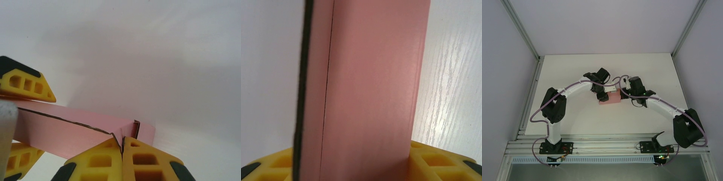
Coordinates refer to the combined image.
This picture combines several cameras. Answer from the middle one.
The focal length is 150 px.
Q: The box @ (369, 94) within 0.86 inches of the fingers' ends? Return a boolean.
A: False
